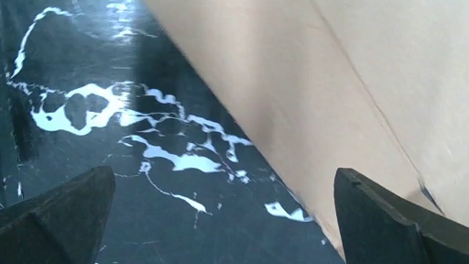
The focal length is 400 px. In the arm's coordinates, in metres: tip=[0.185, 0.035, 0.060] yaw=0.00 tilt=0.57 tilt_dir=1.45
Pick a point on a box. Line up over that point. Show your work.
Box: pixel (401, 35)
Spot straight below the gripper: (216, 132)
Error right in the image ≈ 0.089 m
Error up in the image ≈ 0.047 m
Image right, in the arm's axes = (cos(yaw), sin(yaw)) = (cos(0.00), sin(0.00)) = (1.000, 0.000)
Image up, in the arm's axes = (-sin(yaw), cos(yaw)) = (0.000, 1.000)
Move = error right × image right + error up × image up = 0.089 × (1.000, 0.000) + 0.047 × (0.000, 1.000) = (0.089, 0.047) m
Goal = tip + move = (0.185, 0.035) + (0.089, 0.047) = (0.274, 0.082) m
Distance to move = √(0.089² + 0.047²) = 0.101 m
Already lined up (within 0.02 m)? 0.101 ≥ 0.02, so no
